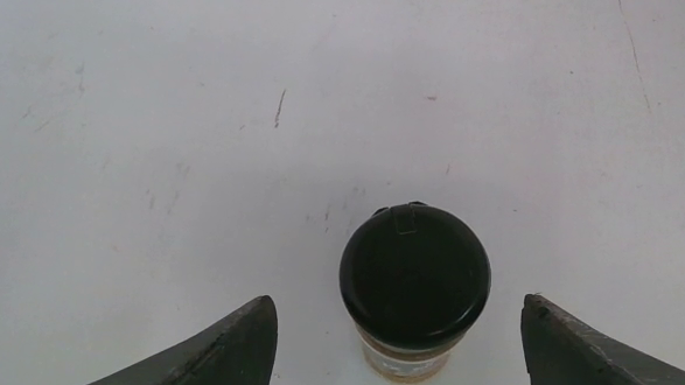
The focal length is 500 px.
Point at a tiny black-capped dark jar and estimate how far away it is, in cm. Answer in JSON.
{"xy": [413, 265], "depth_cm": 13.4}
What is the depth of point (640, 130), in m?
0.275
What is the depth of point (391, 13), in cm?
30.3
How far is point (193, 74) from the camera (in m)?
0.285
